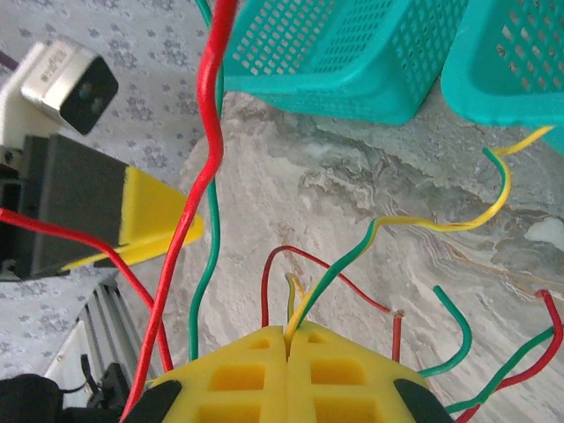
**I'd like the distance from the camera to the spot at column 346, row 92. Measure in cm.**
Somewhere near 25.7 cm.

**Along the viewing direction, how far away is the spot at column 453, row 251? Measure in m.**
0.232 m from the camera.

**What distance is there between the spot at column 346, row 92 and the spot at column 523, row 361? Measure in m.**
0.202 m or so.

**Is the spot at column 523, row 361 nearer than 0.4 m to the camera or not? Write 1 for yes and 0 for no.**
1

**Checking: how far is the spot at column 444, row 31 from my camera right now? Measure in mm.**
Approximately 275 mm.

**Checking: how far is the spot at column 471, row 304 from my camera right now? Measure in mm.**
Estimated at 211 mm.

